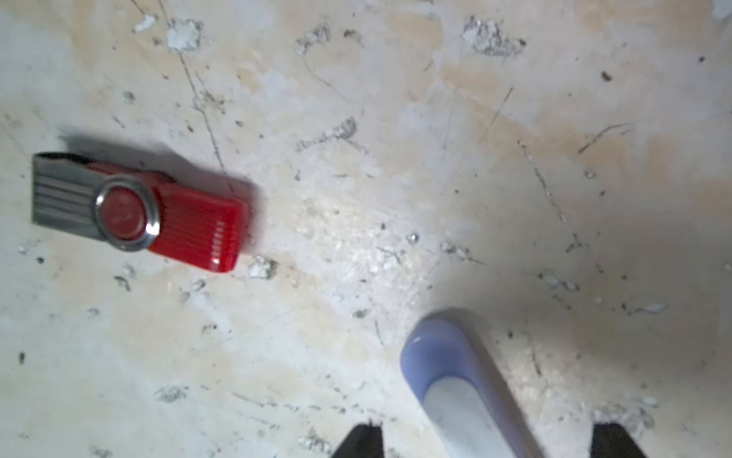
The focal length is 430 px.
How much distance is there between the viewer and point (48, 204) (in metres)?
0.132

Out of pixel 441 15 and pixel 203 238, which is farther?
pixel 203 238

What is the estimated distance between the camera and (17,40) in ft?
0.447

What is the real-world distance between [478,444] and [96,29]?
14.1 cm

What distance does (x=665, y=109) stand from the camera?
0.282 feet

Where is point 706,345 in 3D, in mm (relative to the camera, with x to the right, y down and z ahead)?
(86, 28, 95)

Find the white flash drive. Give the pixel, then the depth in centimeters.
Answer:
(472,412), 11.2 centimeters

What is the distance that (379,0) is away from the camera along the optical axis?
102mm

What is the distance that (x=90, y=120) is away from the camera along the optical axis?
5.34 inches

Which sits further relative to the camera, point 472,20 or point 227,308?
point 227,308

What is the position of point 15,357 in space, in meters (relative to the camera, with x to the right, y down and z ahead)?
(-0.104, 0.036, 0.166)

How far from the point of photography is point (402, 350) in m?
0.120

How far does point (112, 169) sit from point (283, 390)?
72mm

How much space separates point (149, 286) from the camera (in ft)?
0.472

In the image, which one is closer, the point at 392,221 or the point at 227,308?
the point at 392,221

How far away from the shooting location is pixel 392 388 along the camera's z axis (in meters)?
0.127

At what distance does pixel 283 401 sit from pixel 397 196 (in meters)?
0.069
